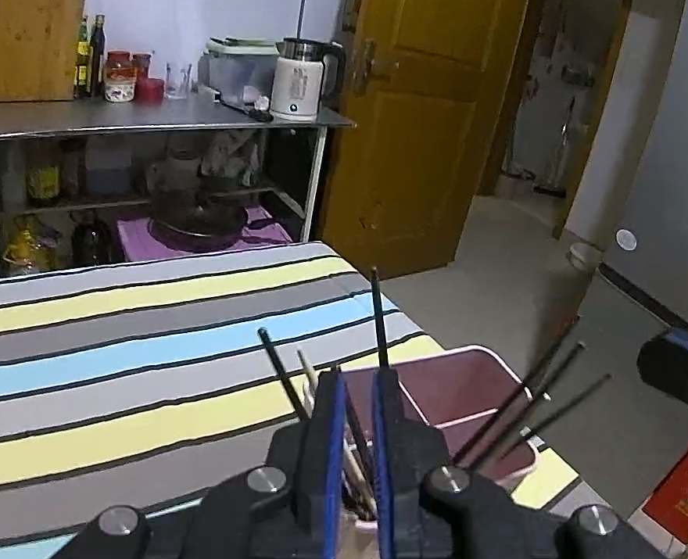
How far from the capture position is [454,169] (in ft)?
6.454

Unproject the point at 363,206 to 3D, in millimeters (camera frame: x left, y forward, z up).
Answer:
(-73, 1761, 270)

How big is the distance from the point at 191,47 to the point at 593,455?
5.848ft

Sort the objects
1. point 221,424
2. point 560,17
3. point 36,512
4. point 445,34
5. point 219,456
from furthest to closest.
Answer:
point 560,17
point 445,34
point 221,424
point 219,456
point 36,512

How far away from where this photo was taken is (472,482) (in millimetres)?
78

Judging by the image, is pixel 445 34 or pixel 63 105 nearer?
pixel 63 105

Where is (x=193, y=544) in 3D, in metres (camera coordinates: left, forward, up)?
(0.023, 0.063, -0.040)

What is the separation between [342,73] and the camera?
4.280 feet

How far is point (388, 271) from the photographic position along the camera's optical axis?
2.045 m

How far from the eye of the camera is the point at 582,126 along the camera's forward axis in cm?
352.4

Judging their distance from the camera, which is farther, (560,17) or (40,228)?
(560,17)

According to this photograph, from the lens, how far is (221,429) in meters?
0.400

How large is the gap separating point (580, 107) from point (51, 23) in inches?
149.91

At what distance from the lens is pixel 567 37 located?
10.345ft

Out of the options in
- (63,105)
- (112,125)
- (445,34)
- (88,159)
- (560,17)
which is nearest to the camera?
(112,125)

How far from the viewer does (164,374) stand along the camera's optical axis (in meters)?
0.442

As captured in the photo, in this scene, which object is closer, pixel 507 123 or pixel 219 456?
pixel 219 456

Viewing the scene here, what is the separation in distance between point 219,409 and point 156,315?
15.7 cm

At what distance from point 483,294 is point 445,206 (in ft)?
1.450

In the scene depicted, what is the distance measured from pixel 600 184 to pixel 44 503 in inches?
120.72

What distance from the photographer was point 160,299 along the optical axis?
1.781 ft

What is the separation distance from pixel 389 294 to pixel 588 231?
1633 millimetres

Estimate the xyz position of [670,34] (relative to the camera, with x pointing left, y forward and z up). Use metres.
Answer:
(-1.815, 1.963, 1.346)
